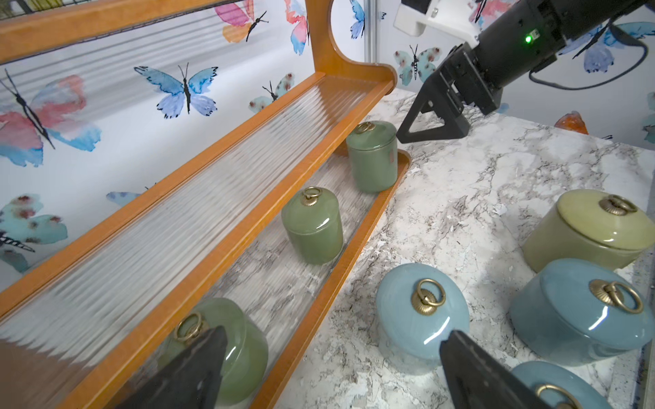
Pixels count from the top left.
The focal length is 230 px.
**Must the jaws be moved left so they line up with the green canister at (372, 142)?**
no

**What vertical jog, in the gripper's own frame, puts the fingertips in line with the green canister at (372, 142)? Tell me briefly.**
0.016 m up in the tool frame.

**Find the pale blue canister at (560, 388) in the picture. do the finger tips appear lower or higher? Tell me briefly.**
The finger tips are higher in the picture.

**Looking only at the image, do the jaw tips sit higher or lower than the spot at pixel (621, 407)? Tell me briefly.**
In the image, the jaw tips appear higher than the spot at pixel (621, 407).

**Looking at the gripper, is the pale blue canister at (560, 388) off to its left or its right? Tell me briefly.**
Right, as far as I can tell.

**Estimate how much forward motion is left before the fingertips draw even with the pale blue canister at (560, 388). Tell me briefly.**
The pale blue canister at (560, 388) is 0.027 m ahead.

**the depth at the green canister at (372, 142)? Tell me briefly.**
It's about 0.336 m away.

